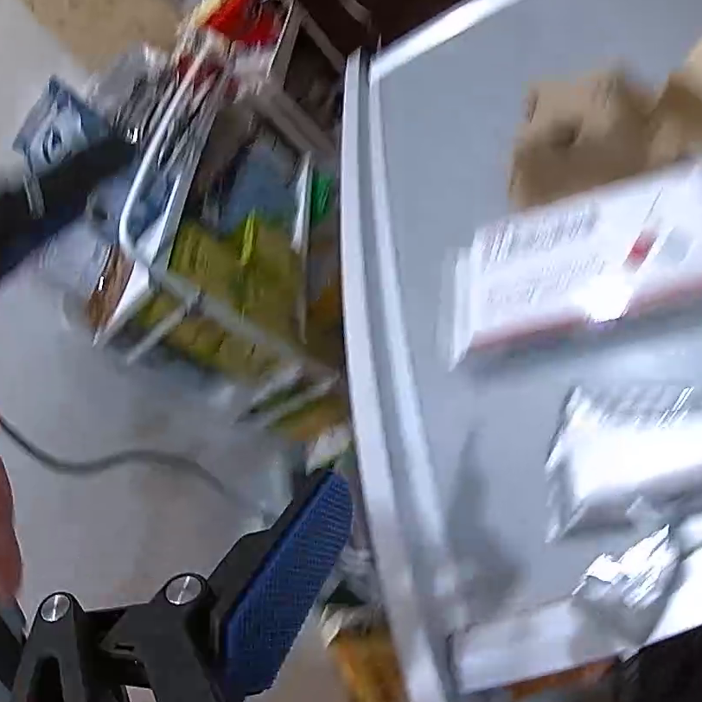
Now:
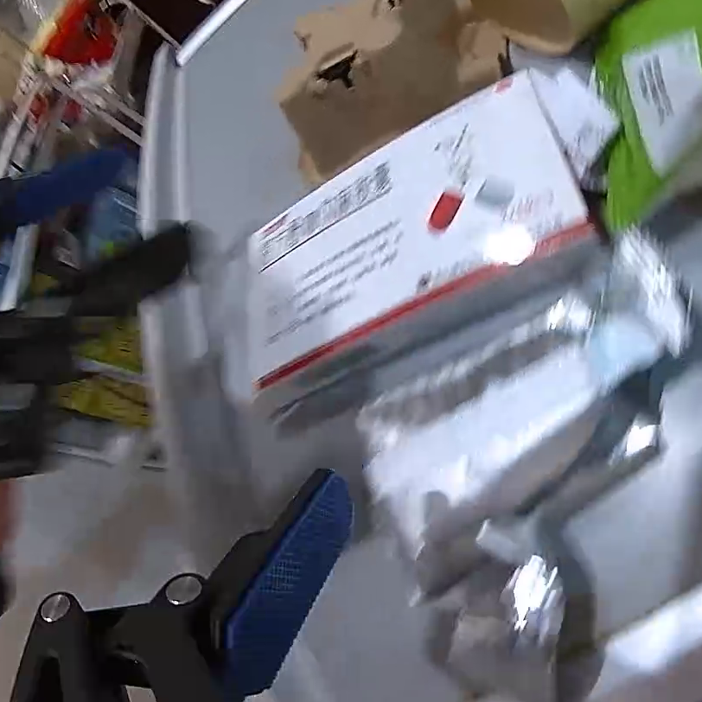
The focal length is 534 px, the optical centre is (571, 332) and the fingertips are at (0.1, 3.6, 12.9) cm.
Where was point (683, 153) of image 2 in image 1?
out of view
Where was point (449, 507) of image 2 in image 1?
[615, 484]
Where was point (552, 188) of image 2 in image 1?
out of view
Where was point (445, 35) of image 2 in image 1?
[641, 120]
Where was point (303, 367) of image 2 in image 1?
[513, 342]
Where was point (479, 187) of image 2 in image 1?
[662, 245]
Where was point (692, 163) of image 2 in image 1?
out of view
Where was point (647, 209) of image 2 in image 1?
out of view
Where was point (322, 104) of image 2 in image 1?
[546, 154]
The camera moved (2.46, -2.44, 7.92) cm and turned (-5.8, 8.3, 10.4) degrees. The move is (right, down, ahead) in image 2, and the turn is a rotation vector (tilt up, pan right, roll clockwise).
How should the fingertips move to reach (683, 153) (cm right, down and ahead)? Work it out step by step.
Match in image 1: out of view, so can't triangulate
Estimated depth ≈ 12.4 cm
Right of the camera ≈ 2.8 cm
Down from the camera ≈ -4.4 cm
Offset = (right, down, depth) − fingertips = (2.8, -4.4, 12.4) − (0.1, 3.6, 12.9) = (2.7, -8.0, -0.5) cm
Would closing now pinch that exact spot? no
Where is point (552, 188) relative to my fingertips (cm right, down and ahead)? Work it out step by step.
Match in image 1: out of view, so can't triangulate
Estimated depth ≈ 14.5 cm
Right of the camera = (x − centre x) × depth ÷ focal length = (552 − 571) × 14.5 ÷ 534 = -0.5 cm
Down from the camera = (y − centre y) × depth ÷ focal length = (188 − 332) × 14.5 ÷ 534 = -3.9 cm
Offset = (right, down, depth) − fingertips = (-0.5, -3.9, 14.5) − (0.1, 3.6, 12.9) = (-0.6, -7.5, 1.6) cm
Would closing now pinch that exact spot? no
